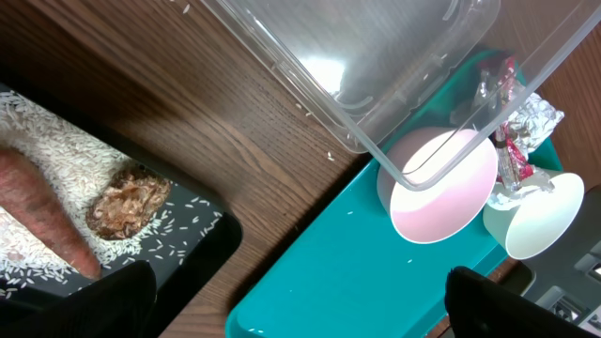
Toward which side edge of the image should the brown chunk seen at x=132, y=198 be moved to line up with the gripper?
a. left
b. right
b.

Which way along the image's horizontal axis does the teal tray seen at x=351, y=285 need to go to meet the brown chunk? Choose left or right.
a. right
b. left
b.

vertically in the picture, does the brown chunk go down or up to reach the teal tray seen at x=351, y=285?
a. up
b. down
b.

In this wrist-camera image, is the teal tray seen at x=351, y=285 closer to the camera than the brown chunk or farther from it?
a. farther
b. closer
a.

